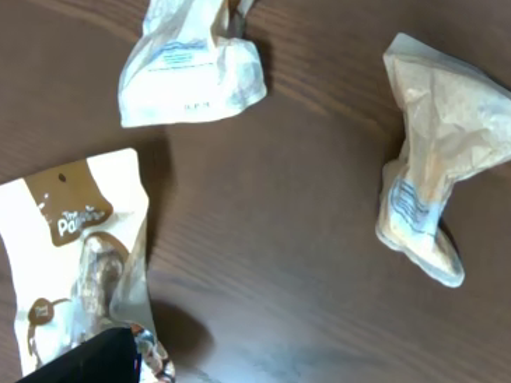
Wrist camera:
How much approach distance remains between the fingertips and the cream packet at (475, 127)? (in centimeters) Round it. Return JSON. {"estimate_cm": 29}
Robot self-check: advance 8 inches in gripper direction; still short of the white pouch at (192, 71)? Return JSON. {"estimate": true}
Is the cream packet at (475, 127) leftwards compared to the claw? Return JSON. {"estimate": false}
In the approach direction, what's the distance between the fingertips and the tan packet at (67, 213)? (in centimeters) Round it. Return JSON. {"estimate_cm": 27}
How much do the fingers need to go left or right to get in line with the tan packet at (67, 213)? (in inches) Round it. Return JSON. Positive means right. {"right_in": -8}
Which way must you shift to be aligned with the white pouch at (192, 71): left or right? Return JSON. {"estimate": "left"}
